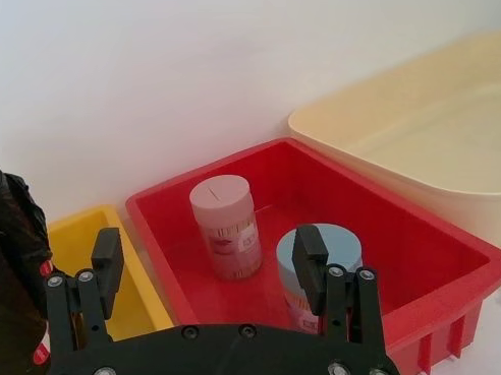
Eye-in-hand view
To pick up the pink-lidded jar, how wide is it across? (Unit: meters) Return JSON.
Answer: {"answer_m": 0.045}
Is the pink-lidded jar or the red bin the nearer one? Return JSON.
Answer: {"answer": "red bin"}
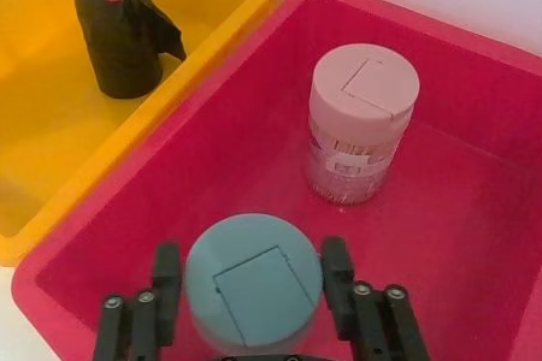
Is the teal-lidded jar at pixel (248, 288) or the pink-lidded jar at pixel (359, 120) the nearer one? Return JSON.
Answer: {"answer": "teal-lidded jar"}
